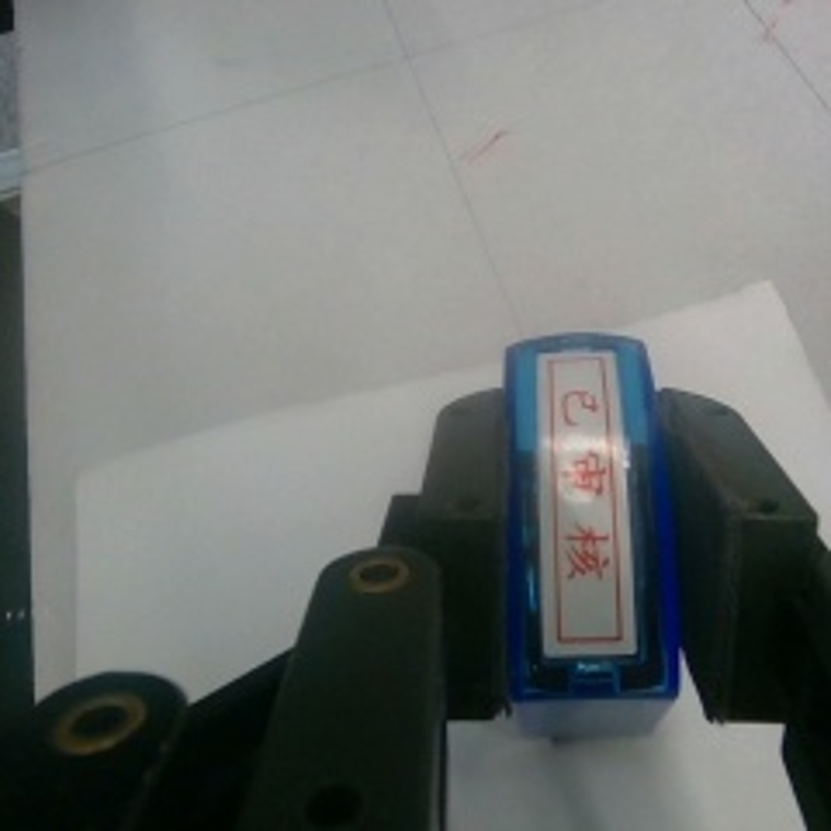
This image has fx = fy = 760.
Tell me the distance from the viewpoint to the red-lettered white label. (Unit: cm) Just the number.
Answer: 8.0
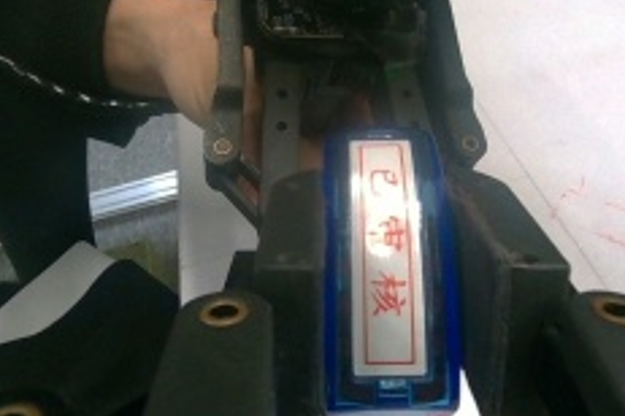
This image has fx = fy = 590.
Tell me the distance from the viewpoint to the red-lettered white label at (x=385, y=203). (Unit: cm) Just the number.
Answer: 9.2
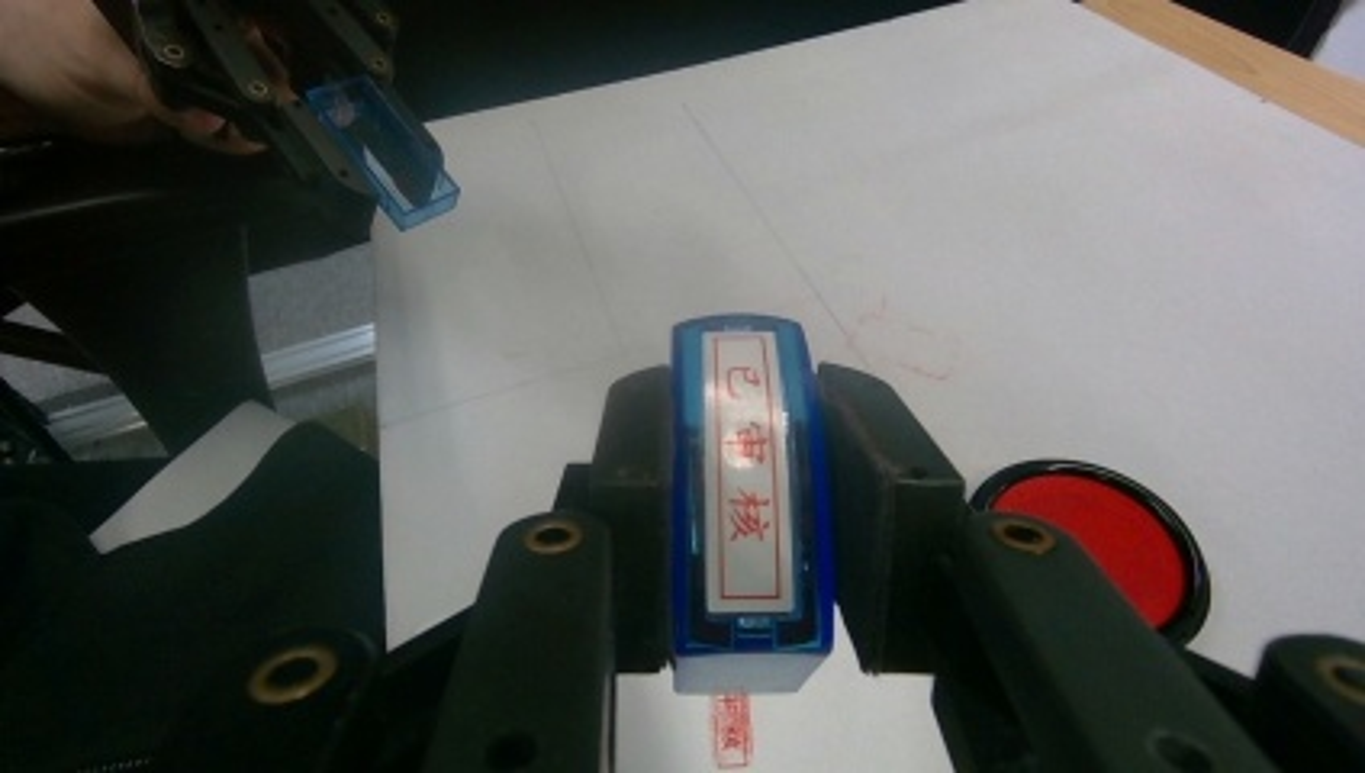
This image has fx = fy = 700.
Tell me the distance from the viewpoint to the red-lettered white label at (x=745, y=410). (Unit: cm) Just the number.
Answer: 9.1
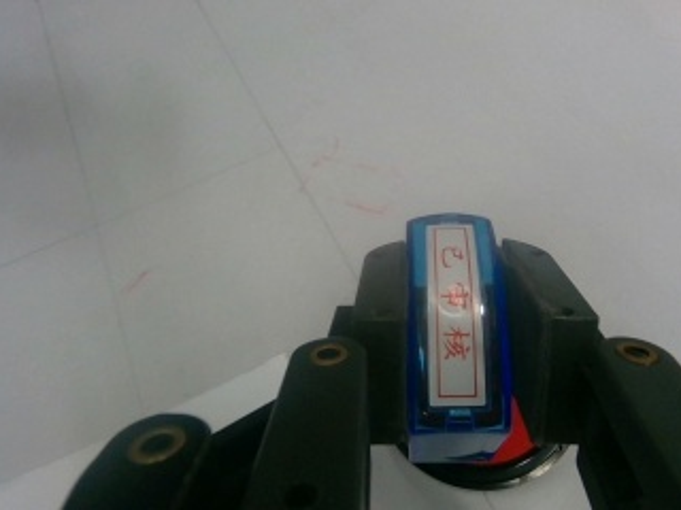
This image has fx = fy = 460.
Tell me the distance from the viewpoint to the red-lettered white label. (Unit: cm) Just the number.
Answer: 8.5
